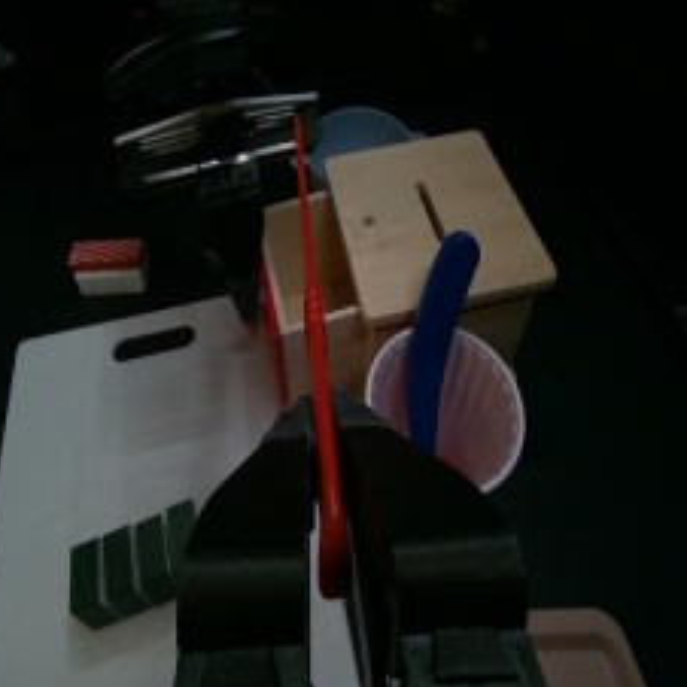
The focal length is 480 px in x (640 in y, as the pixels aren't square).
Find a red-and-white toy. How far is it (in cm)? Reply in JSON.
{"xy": [107, 259], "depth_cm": 49.3}
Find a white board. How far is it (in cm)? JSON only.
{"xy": [62, 457], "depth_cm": 41.8}
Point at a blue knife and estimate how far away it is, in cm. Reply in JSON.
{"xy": [448, 299], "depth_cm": 31.3}
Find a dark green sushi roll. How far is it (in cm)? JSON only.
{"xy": [135, 566], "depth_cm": 33.4}
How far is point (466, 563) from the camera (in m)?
0.07
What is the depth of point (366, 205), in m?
0.40
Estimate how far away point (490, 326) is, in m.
0.38
